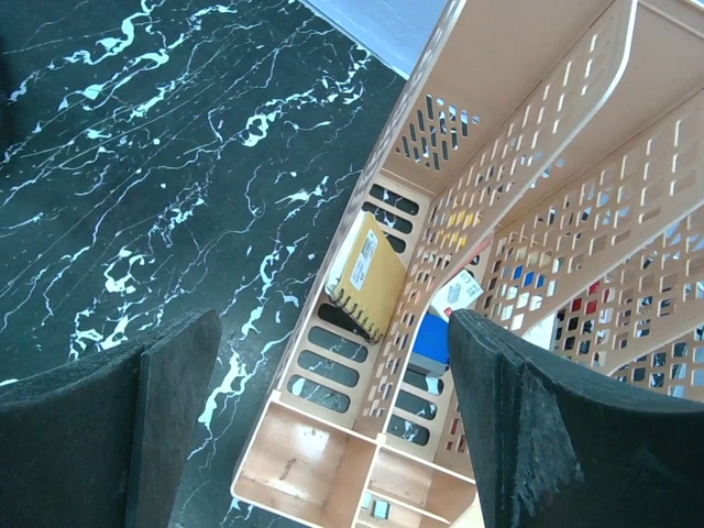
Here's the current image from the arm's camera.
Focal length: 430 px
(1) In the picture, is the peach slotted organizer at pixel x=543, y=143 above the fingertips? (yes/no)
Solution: yes
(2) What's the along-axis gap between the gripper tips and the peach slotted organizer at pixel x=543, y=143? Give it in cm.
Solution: 12.7 cm
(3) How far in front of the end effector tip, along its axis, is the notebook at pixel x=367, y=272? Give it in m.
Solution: 0.145 m
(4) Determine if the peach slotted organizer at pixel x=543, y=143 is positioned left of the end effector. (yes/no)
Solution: no
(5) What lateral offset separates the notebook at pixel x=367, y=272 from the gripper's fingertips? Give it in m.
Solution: right: 0.023 m
